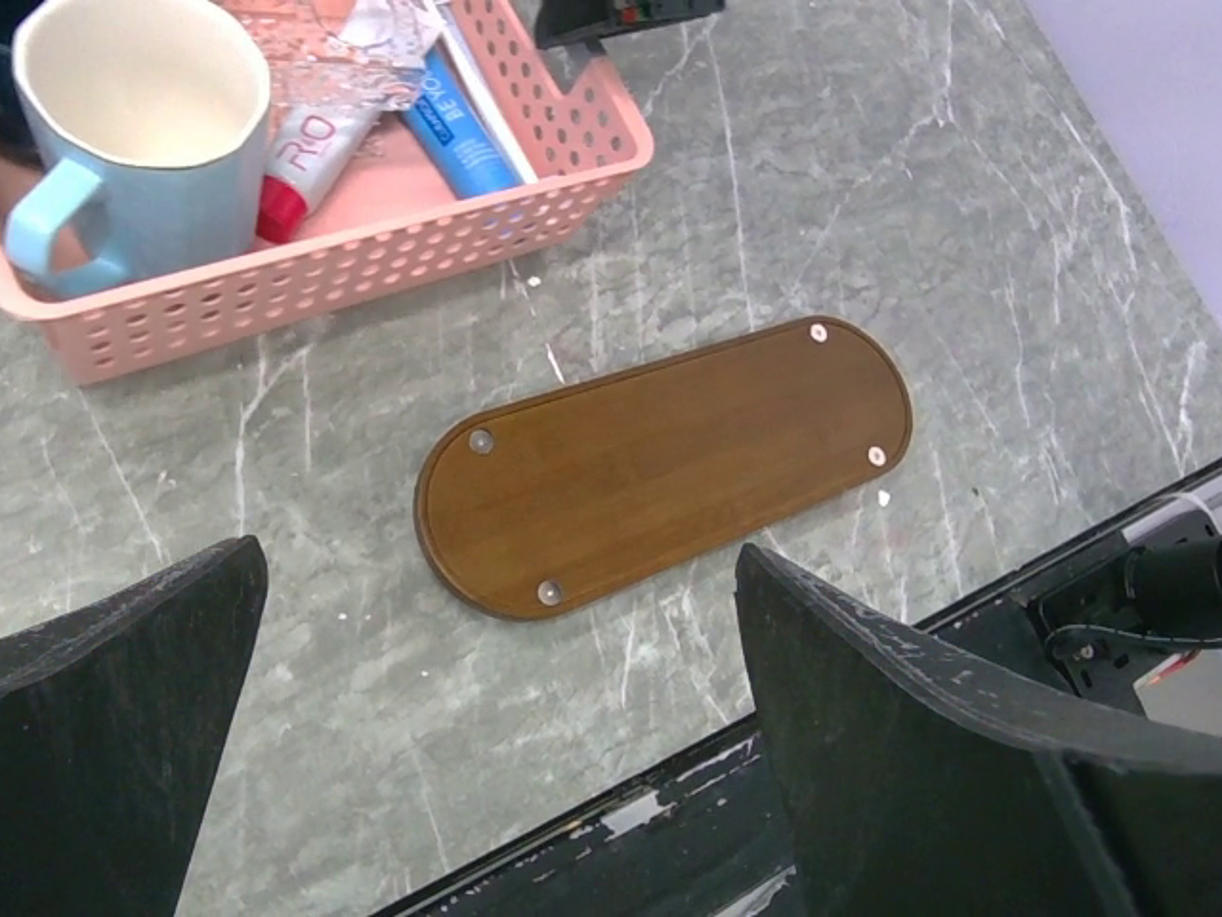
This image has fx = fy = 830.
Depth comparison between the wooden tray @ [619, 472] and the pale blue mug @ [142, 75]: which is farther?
the wooden tray
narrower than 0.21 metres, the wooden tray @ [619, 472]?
yes
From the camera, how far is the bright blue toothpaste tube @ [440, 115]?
0.435 metres
